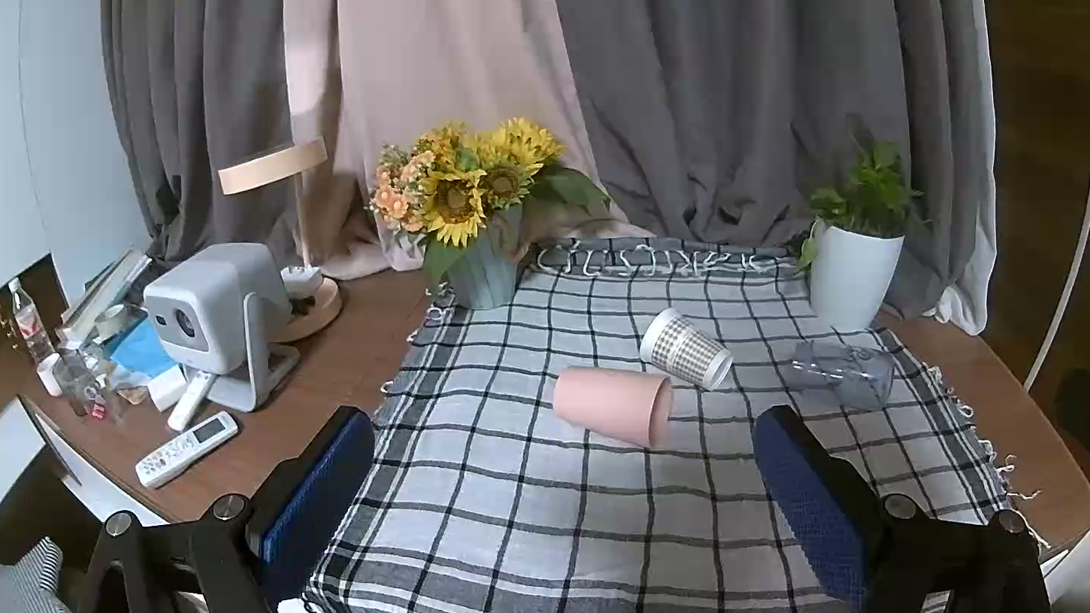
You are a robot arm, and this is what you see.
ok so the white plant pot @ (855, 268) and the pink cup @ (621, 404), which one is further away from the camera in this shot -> Between the white plant pot @ (855, 268) and the pink cup @ (621, 404), the one lying at greater depth is the white plant pot.
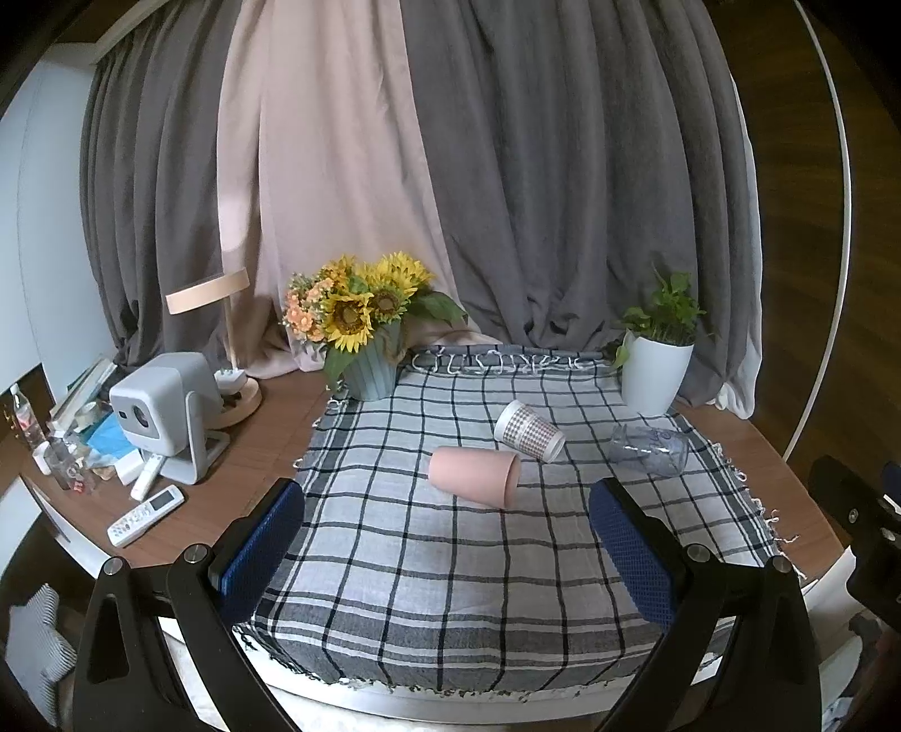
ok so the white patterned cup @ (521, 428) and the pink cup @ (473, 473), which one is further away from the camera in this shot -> Between the white patterned cup @ (521, 428) and the pink cup @ (473, 473), the one lying at greater depth is the white patterned cup.
